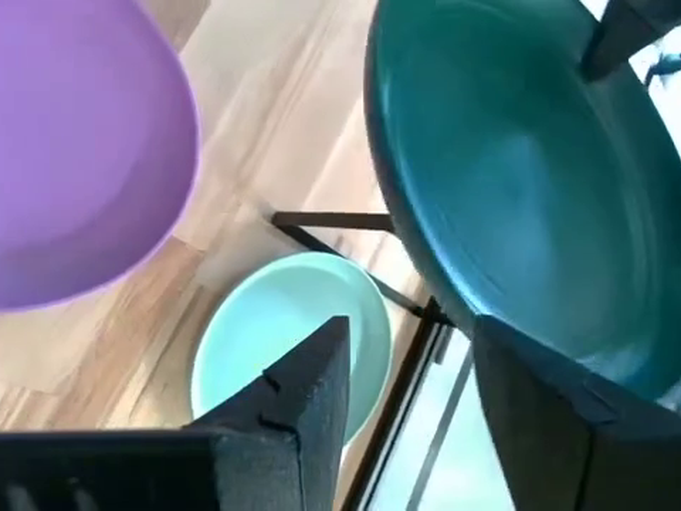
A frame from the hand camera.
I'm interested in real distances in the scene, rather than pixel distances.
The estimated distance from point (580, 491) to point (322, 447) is 38 millimeters.
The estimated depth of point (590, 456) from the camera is 59 millimeters.
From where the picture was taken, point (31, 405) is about 288 millimeters away.
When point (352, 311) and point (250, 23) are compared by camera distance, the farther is point (352, 311).
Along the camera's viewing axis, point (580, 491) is 62 millimeters out.
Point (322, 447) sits 72 millimeters from the camera.
